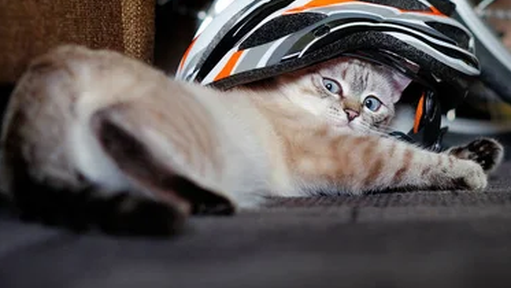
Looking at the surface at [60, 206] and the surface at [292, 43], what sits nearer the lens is the surface at [60, 206].
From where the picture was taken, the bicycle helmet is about 25.1 inches away.
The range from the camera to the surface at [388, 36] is 25.8 inches.
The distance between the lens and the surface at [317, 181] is 25.7 inches.
